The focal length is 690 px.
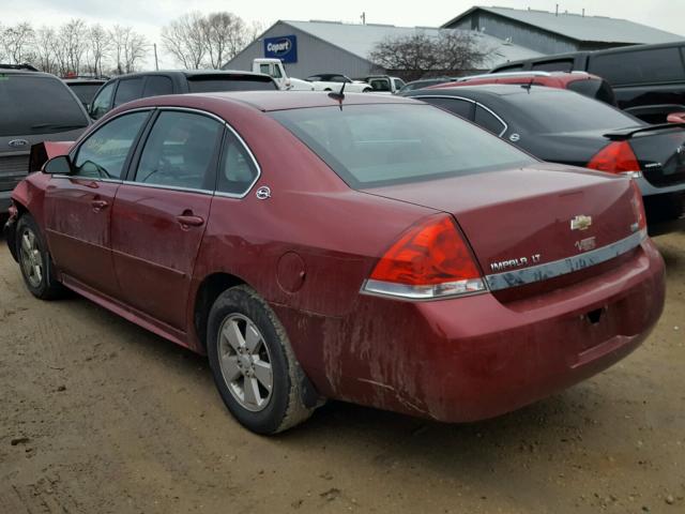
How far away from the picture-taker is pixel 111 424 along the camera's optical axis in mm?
3412

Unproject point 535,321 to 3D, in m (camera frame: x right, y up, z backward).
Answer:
(0.71, -0.24, -2.55)

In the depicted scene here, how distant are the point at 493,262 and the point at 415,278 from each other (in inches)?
12.3

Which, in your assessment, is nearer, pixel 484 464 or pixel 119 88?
pixel 484 464

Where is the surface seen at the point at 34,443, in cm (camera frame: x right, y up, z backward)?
(-144, -88, -325)

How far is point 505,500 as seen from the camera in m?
2.71

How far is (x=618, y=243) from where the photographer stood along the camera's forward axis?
3.00 metres

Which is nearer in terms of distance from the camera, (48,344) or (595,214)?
(595,214)

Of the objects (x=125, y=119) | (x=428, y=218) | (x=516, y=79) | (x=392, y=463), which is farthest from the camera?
(x=516, y=79)

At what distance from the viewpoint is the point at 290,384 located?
298cm

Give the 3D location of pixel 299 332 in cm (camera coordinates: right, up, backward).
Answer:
(-18, -31, -286)

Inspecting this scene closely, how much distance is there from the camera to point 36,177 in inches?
205

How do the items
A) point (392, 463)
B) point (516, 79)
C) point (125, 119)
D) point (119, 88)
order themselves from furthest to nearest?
point (119, 88), point (516, 79), point (125, 119), point (392, 463)

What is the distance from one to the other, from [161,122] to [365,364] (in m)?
2.15

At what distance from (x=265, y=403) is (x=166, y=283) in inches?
36.5

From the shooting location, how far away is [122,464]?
3.04m

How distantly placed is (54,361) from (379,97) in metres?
2.54

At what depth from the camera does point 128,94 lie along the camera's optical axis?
10.1m

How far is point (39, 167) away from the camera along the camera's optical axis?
6.88 m

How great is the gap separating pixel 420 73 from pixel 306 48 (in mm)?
15080

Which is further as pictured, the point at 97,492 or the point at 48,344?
the point at 48,344

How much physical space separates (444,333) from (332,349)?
0.52 meters

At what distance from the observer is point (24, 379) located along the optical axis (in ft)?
13.1
